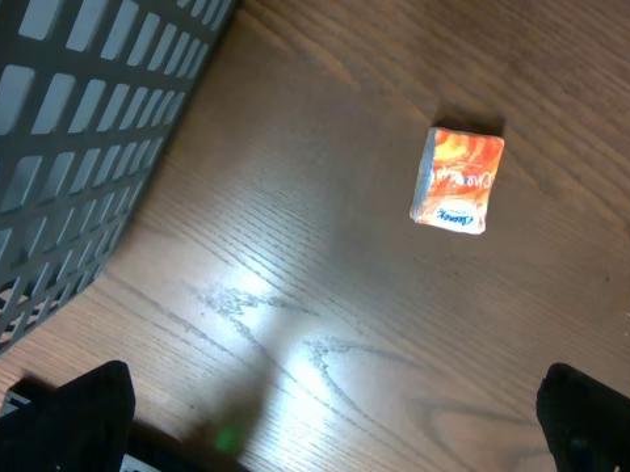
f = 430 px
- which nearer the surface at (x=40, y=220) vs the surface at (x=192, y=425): The surface at (x=40, y=220)
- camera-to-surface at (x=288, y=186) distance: 35.9 centimeters
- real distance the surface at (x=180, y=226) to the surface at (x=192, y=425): 20.0 centimeters
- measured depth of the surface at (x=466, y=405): 38.4 centimeters
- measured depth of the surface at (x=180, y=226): 37.7 centimeters
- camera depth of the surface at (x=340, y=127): 34.3 centimeters
